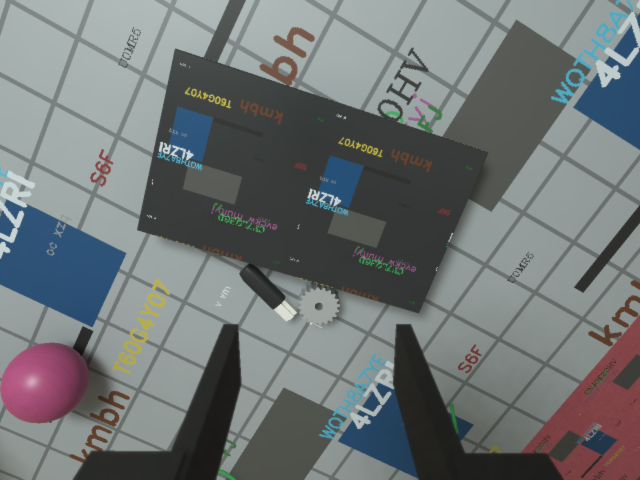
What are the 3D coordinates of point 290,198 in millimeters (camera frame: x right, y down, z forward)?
(-20, -28, 315)

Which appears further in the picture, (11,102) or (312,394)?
(312,394)

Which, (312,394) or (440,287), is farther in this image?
(312,394)

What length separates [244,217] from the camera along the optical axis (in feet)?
1.047

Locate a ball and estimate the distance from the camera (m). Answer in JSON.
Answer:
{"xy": [44, 382], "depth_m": 0.331}

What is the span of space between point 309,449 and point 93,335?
0.213 meters

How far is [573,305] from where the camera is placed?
0.376 m

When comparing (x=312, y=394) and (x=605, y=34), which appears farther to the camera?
(x=312, y=394)

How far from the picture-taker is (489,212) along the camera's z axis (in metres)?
0.351

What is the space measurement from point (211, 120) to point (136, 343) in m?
0.201

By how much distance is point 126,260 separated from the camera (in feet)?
1.176

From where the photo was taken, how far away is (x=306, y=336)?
1.250 ft

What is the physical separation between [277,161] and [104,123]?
0.131 meters

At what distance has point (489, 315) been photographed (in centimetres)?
37.7

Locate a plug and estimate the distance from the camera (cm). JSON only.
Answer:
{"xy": [268, 292], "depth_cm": 35.6}

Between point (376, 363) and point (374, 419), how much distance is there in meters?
0.057

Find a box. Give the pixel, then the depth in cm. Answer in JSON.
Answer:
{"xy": [304, 183], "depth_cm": 31.2}

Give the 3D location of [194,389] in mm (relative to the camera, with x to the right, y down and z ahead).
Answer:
(-108, 129, 396)

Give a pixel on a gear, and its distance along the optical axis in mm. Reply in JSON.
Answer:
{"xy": [318, 303], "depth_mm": 370}

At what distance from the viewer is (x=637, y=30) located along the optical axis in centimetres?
31.4

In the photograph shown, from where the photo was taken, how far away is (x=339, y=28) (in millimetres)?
310
